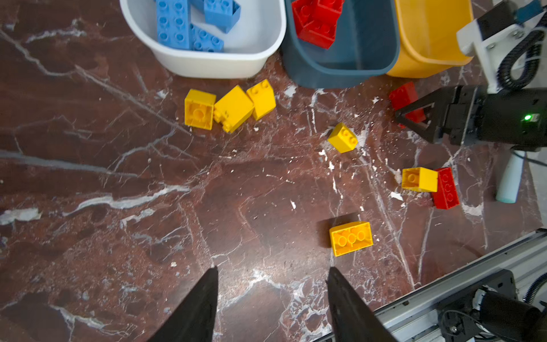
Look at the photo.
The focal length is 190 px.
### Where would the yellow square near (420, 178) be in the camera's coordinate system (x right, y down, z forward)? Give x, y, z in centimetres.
(23.7, 1.3, 30.4)

